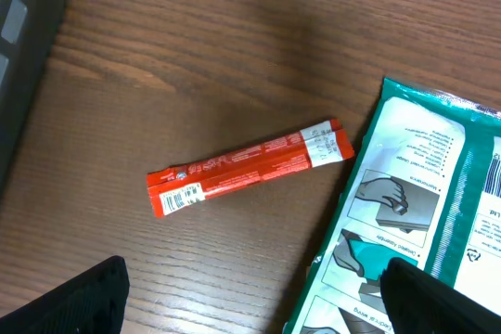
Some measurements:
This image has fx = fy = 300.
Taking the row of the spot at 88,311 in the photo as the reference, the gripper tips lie above it.
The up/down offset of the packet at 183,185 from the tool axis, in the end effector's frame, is 3.9 centimetres down.
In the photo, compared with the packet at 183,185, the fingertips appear lower.
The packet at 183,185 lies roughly 14.1 centimetres from the fingertips.
